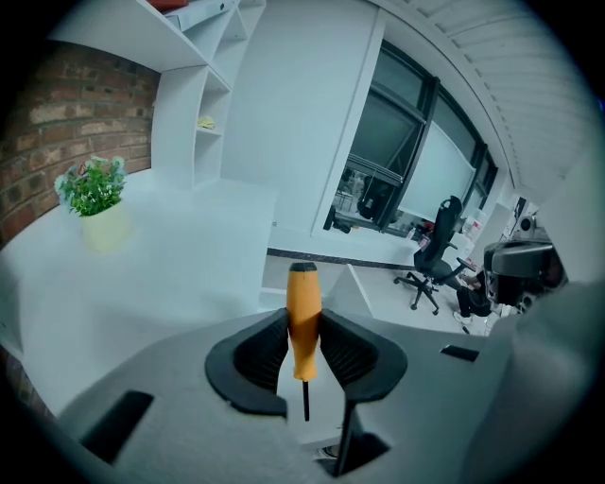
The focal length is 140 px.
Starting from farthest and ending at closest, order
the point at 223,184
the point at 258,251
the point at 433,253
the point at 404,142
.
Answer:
the point at 404,142, the point at 433,253, the point at 223,184, the point at 258,251

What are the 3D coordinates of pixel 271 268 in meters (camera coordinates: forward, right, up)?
(1.277, -0.275, -0.268)

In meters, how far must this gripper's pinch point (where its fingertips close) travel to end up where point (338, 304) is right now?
0.30

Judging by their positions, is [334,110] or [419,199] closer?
[334,110]

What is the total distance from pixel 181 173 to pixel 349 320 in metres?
0.70

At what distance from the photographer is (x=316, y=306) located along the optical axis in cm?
10.1

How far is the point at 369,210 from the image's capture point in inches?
67.94

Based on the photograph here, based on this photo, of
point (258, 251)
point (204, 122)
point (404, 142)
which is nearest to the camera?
point (258, 251)

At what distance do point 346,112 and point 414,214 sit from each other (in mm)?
1660

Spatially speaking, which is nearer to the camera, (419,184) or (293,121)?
(293,121)

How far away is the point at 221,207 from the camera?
424 mm

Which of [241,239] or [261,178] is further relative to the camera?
[261,178]

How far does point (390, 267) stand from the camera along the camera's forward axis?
1780mm

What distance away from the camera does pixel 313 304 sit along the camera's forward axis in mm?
100

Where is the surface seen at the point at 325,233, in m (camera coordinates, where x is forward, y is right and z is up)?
(1.375, 0.231, 0.056)

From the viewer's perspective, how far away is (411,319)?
1.11 meters

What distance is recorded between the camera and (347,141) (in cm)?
94.8

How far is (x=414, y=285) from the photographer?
141.2cm

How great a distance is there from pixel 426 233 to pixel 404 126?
1.69 metres

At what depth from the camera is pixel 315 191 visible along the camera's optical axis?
1146mm

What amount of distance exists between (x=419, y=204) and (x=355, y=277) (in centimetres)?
208.4

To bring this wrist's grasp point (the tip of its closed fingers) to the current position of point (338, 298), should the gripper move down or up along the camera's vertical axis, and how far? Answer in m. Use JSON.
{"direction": "down", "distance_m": 0.108}

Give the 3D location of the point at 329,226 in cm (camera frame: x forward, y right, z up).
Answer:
(136.1, 26.6, 12.8)

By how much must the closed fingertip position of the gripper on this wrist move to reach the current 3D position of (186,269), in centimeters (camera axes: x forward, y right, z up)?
(9.1, -20.2, 0.2)

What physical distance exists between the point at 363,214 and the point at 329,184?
0.84m

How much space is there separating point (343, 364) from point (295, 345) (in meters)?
0.04

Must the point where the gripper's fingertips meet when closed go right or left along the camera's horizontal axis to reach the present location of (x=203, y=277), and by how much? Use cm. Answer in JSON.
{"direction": "left", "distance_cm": 16.7}
